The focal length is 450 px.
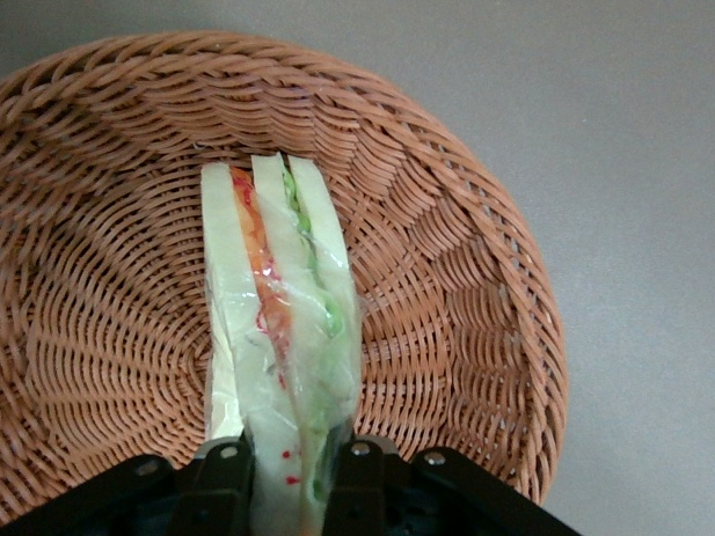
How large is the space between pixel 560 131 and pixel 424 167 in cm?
9.2

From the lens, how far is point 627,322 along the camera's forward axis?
0.770ft

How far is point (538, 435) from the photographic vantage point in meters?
0.18

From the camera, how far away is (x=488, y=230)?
0.17 meters

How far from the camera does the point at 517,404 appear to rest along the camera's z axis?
0.19 meters

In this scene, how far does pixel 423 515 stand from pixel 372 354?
0.12m

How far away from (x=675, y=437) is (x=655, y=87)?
188 mm

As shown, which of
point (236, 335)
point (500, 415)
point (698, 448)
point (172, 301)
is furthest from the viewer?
point (698, 448)

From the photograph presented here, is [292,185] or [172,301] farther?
[172,301]

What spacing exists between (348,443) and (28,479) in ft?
0.66

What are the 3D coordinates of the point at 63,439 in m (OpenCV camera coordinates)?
(-0.153, 0.089, 0.234)

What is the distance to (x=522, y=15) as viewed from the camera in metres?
0.21

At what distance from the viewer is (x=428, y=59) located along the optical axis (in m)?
0.21

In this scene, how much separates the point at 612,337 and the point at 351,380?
171 mm

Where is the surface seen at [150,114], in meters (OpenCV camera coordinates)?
(-0.084, -0.063, 0.184)

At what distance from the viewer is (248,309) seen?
0.14 meters

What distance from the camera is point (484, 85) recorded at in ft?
0.71

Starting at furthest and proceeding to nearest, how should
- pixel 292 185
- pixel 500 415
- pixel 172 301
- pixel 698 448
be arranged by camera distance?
pixel 698 448 > pixel 172 301 > pixel 500 415 > pixel 292 185

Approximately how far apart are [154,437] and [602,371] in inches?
9.42

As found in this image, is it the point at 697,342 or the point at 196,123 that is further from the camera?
the point at 697,342

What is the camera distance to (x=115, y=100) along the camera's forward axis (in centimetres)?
17.3

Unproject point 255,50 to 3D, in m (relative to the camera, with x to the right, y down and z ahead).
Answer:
(-0.037, -0.078, 0.162)

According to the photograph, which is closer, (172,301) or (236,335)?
(236,335)
